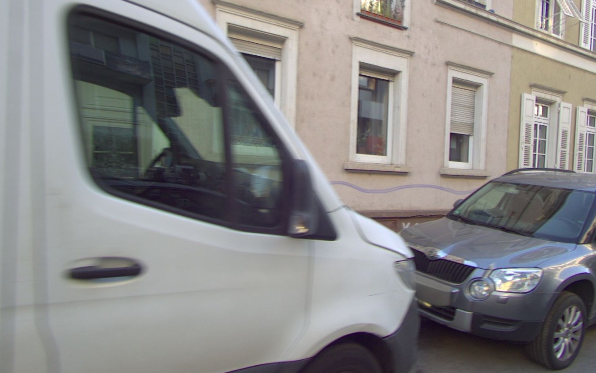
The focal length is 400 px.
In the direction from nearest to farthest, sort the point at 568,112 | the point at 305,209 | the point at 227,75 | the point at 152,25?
the point at 152,25 → the point at 227,75 → the point at 305,209 → the point at 568,112

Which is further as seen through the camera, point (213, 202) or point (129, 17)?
point (213, 202)

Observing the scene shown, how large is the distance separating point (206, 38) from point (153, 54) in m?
0.25

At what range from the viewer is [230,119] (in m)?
1.69

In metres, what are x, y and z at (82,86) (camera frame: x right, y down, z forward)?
(-0.72, -0.32, 1.34)

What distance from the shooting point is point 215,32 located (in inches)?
61.3

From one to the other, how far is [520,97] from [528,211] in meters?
5.64

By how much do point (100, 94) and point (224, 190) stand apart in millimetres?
553

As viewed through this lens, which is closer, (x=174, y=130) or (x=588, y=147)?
(x=174, y=130)

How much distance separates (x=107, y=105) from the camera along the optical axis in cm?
138

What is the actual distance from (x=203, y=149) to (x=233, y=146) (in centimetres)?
16

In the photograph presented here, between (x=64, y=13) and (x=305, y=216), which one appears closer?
(x=64, y=13)

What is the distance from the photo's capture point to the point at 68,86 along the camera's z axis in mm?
1353

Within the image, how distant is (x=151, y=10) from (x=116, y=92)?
31cm

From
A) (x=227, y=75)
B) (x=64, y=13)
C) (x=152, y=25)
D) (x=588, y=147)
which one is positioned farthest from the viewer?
(x=588, y=147)

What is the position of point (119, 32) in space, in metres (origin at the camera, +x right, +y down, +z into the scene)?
(-0.65, -0.54, 1.46)

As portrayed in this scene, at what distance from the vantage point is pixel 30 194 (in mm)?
1198

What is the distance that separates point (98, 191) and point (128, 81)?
1.36ft

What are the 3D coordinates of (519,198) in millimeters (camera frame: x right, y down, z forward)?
(2863, 150, 5212)

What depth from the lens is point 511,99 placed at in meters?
9.43

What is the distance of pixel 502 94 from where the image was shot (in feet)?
30.4

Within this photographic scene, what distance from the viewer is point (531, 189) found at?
4442mm

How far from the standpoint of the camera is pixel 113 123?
145cm
